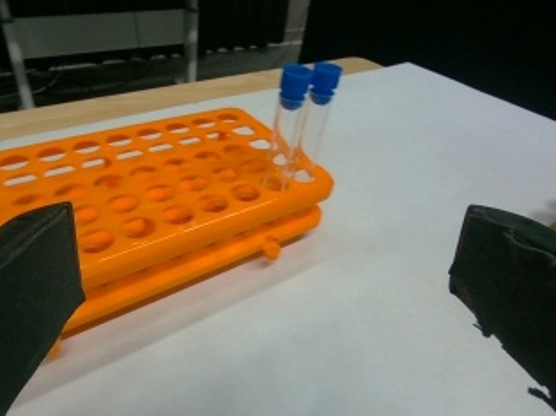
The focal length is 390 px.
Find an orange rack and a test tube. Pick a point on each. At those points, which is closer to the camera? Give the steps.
Orange rack: at (162, 181), depth ≈ 23.4 cm
Test tube: at (298, 75), depth ≈ 19.3 cm
Comparison: 19.3 < 23.4
Answer: test tube
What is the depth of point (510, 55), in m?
0.870
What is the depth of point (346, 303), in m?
0.234
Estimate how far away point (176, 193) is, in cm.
22.6
